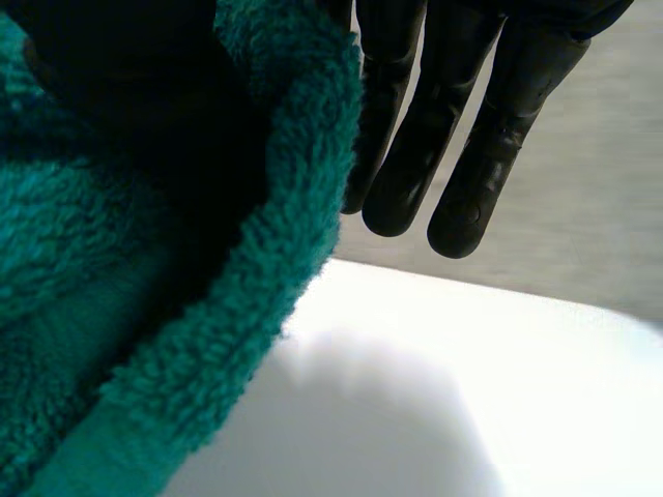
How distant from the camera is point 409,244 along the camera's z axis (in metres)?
0.484

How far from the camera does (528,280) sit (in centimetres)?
47.9

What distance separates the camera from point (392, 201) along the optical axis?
0.129m

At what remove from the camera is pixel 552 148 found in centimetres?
44.5

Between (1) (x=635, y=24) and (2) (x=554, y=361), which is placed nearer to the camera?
(2) (x=554, y=361)

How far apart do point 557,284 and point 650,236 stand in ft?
0.360

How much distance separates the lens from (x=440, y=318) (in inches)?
13.49

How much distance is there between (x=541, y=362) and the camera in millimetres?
286

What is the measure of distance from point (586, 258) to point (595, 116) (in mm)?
157

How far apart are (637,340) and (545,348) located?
0.134 m

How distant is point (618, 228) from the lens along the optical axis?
456 mm

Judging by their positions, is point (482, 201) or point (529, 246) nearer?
point (482, 201)

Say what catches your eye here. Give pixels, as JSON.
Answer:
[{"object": "fluffy green cloth", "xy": [125, 312]}]

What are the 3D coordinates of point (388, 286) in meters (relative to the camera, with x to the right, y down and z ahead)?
(0.060, 0.041, 0.403)

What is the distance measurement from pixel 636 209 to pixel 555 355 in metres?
0.257

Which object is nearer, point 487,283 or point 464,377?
point 464,377

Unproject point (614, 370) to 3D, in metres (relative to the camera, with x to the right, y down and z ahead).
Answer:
(0.211, 0.092, 0.297)

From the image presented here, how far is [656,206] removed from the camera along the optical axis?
44.7cm
